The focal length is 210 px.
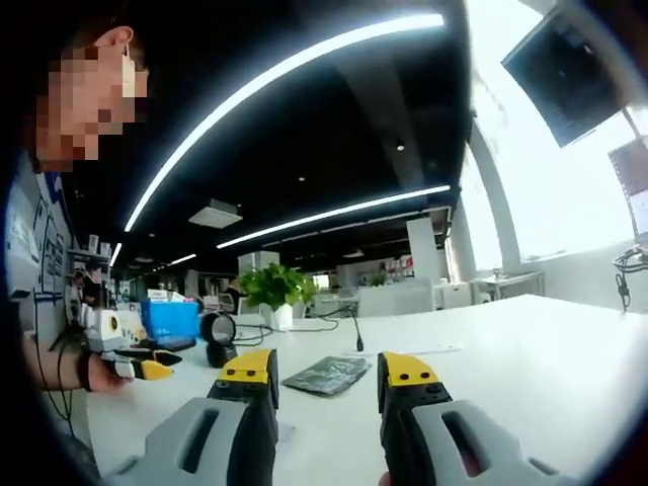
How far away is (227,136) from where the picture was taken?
2.205 metres

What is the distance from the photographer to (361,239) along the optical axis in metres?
5.349

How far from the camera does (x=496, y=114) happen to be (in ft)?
4.303

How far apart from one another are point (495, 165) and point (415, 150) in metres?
1.331

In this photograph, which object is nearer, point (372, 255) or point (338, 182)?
point (338, 182)

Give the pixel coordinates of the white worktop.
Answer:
(527, 365)

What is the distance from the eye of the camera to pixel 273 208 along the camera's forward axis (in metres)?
4.189

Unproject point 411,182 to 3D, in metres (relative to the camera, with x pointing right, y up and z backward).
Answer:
(1.364, 1.237, -3.659)

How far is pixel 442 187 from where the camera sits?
12.180ft

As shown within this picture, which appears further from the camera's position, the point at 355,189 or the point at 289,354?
the point at 355,189

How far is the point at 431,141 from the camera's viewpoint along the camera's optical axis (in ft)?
8.605

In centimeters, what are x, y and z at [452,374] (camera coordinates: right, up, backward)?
(19.6, -21.2, -28.4)

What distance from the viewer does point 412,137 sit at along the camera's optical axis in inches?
100.54

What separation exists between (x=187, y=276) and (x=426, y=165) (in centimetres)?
626.0

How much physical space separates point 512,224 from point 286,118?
2.753m

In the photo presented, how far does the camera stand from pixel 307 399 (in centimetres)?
27.8

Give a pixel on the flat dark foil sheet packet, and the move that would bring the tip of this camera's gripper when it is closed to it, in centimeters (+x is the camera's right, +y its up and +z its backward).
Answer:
[326,375], offset (-3.2, -18.4, -23.4)

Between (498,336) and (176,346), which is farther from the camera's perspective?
(176,346)

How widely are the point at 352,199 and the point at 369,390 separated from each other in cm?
407.8
